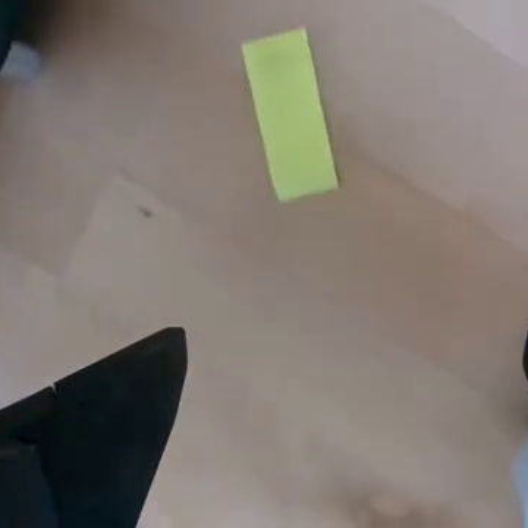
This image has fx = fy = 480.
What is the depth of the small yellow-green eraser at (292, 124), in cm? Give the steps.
Actual size ~ 5.0 cm
Opposite edges: (273, 36), (307, 194)
Size in pixels = sqrt((307 - 273)**2 + (194 - 36)**2) = 162 px
Distance = focal length * actual size / size in pixels = 480 * 5.0 / 162 = 14.8 cm
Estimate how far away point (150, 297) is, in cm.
17.4
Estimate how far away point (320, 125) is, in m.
0.151
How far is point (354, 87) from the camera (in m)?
0.151
